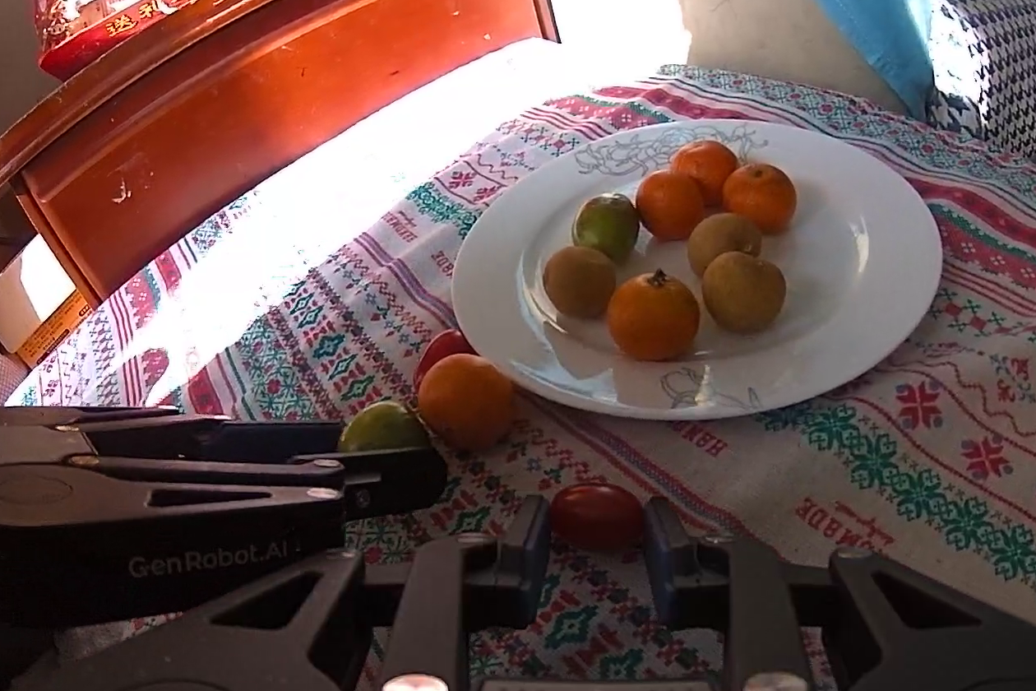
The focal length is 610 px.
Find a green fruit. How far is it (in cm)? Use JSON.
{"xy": [609, 220], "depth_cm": 24.1}
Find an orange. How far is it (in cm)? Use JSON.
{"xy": [650, 309], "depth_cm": 19.7}
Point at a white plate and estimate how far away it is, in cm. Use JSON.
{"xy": [860, 246], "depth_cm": 22.6}
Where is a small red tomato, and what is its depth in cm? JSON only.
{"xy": [600, 517], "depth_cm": 14.4}
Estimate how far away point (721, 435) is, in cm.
18.2
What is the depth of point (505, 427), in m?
0.20
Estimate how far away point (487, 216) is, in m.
0.28
